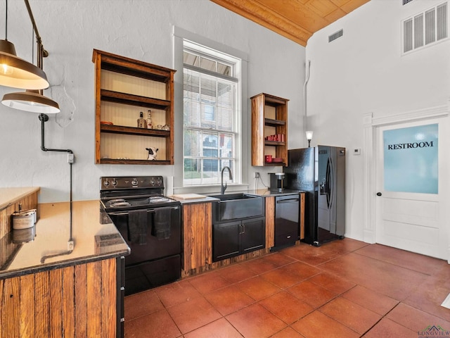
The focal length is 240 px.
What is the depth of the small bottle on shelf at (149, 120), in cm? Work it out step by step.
Opposite edges: (148, 109), (149, 129)
Actual span ≈ 25.4 cm
Apparent span = sqrt((149 - 148)^2 + (129 - 109)^2) = 20 px
Depth = focal length * actual span / apparent span = 240 * 25.4 / 20 = 304.8 cm
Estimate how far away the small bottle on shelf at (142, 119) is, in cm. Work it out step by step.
Opposite edges: (141, 111), (141, 128)
Actual span ≈ 21.8 cm
Apparent span = 128 - 111 = 17 px
Depth = focal length * actual span / apparent span = 240 * 21.8 / 17 = 307.8 cm
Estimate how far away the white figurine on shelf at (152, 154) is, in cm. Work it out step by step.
Opposite edges: (145, 149), (159, 149)
Actual span ≈ 18.0 cm
Apparent span = 159 - 145 = 14 px
Depth = focal length * actual span / apparent span = 240 * 18.0 / 14 = 308.6 cm
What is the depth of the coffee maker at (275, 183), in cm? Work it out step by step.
Opposite edges: (278, 172), (278, 192)
Actual span ≈ 35.0 cm
Apparent span = 192 - 172 = 20 px
Depth = focal length * actual span / apparent span = 240 * 35.0 / 20 = 420.0 cm
